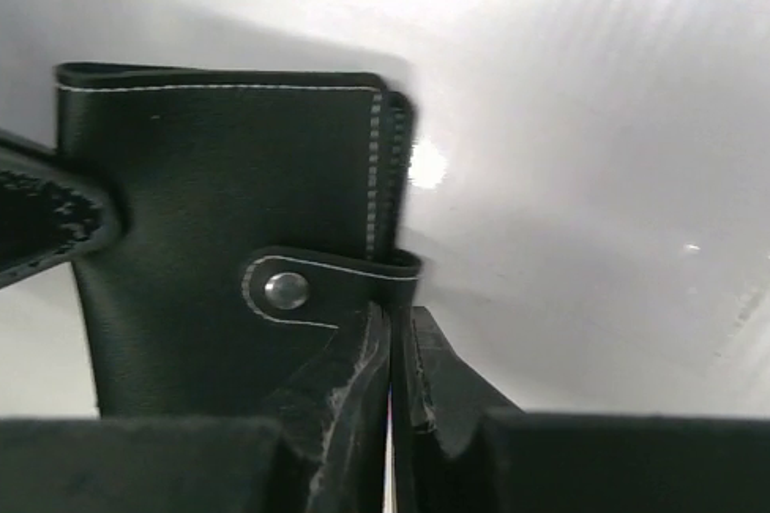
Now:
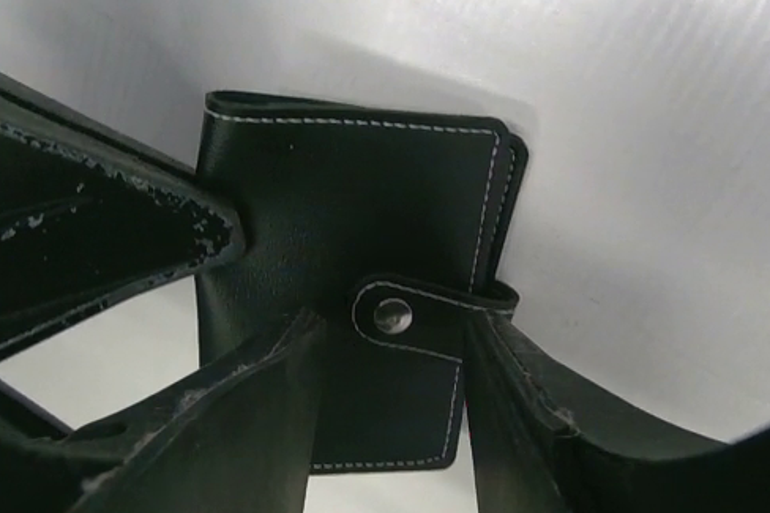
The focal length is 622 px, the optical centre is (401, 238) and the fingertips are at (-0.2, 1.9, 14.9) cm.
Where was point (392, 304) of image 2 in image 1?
[286, 278]
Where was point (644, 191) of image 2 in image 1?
[537, 149]
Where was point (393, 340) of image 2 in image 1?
[290, 315]
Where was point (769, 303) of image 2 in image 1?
[673, 263]
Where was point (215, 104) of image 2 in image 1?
[65, 77]
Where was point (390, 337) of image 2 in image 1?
[287, 312]
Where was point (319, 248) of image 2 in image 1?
[202, 229]
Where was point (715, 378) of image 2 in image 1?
[628, 344]
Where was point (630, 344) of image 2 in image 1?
[541, 313]
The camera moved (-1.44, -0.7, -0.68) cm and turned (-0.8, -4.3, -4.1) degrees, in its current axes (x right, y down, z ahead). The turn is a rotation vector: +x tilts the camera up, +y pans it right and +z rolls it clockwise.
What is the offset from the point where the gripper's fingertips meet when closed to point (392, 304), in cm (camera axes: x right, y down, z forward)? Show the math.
Same point in image 1: (286, 278)
Lens distortion: small
Corrected for the turn = (286, 278) rotated by (0.8, 4.3, 4.1) degrees = (332, 262)
Parallax in x = 332 - 392 = -60 px
Pixels from centre = 332 - 401 = -69 px
Depth = (focal length * move right - pixels from centre * move ahead) / parallax = (622 * (-1.44) - (-69) * (-0.68)) / (-60) = (-895.68 - 46.92) / (-60) = -942.6 / (-60) = 15.7 cm
Right of the camera = (x - centre x) * depth / focal length = (392 - 401) * 15.7 / 622 = -0.2 cm
Down from the camera = (y - centre y) * depth / focal length = (304 - 238) * 15.7 / 622 = 1.7 cm
Offset = (right, down, depth) - fingertips = (-0.2, 1.7, 15.7) - (-0.2, 1.9, 14.9) = (0.0, -0.2, 0.8) cm
Between the fingers? maybe
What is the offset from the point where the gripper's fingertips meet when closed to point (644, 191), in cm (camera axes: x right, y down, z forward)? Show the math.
Same point in image 1: (537, 149)
Lens distortion: small
Corrected for the turn = (537, 149) rotated by (0.8, 4.3, 4.1) degrees = (594, 150)
Parallax in x = 594 - 644 = -50 px
Pixels from centre = 594 - 401 = 193 px
Depth = (focal length * move right - pixels from centre * move ahead) / parallax = (622 * (-1.44) - 193 * (-0.68)) / (-50) = (-895.68 - (-131.24)) / (-50) = -764.44 / (-50) = 15.3 cm
Right of the camera = (x - centre x) * depth / focal length = (644 - 401) * 15.3 / 622 = 6.0 cm
Down from the camera = (y - centre y) * depth / focal length = (191 - 238) * 15.3 / 622 = -1.2 cm
Offset = (right, down, depth) - fingertips = (6.0, -1.2, 15.3) - (-0.2, 1.9, 14.9) = (6.2, -3.1, 0.4) cm
Between the fingers? no
